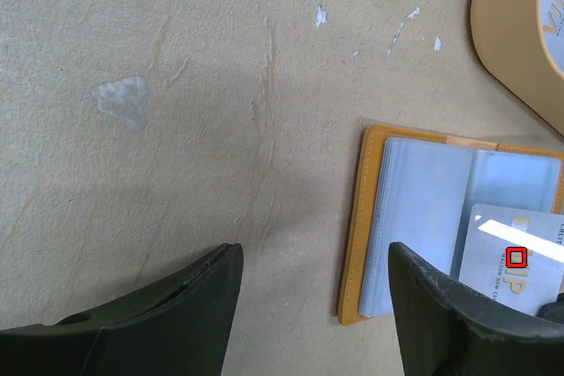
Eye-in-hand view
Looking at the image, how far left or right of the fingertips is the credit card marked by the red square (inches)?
Right: 4.5 in.
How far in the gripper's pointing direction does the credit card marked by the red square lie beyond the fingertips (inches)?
1.1 in.
